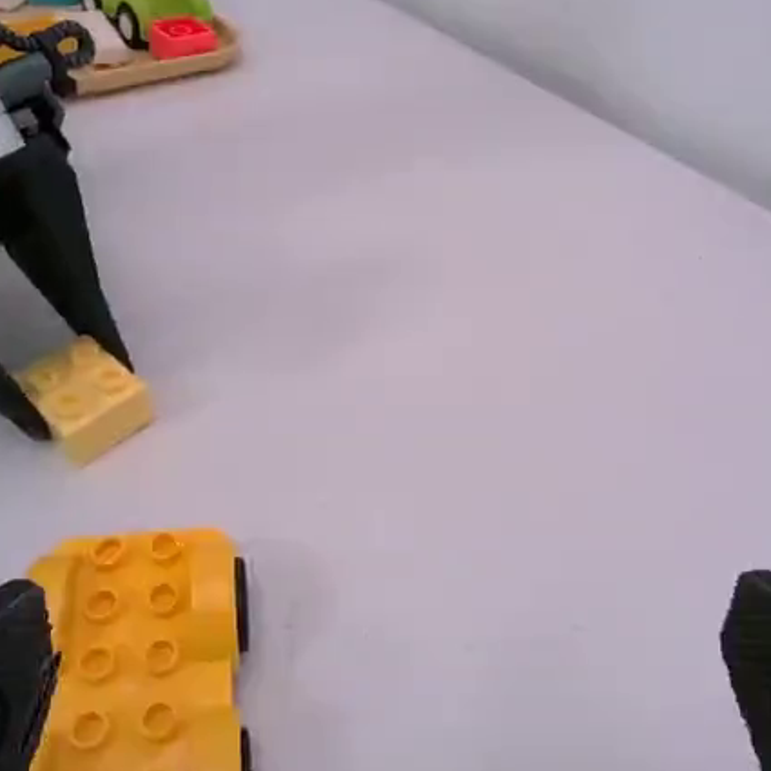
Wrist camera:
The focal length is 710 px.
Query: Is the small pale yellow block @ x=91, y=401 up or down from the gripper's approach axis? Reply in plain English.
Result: In the gripper frame, the vertical direction toward the small pale yellow block @ x=91, y=401 is down.
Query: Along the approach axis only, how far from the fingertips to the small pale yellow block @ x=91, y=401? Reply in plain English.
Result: The small pale yellow block @ x=91, y=401 lies ahead of the gripper tips, along the gripper axis, by 14.3 cm.
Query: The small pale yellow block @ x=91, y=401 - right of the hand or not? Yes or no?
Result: no
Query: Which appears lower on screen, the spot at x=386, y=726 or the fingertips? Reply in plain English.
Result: The spot at x=386, y=726 is lower in the photo.
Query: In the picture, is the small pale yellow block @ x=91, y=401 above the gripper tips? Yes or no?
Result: Yes.
